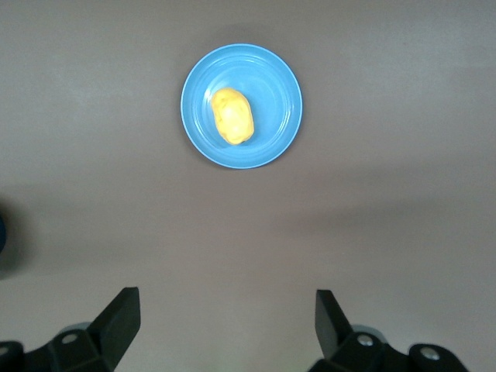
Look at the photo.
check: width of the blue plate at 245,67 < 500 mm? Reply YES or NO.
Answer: YES.
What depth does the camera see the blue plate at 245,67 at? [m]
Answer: Approximately 0.493 m.
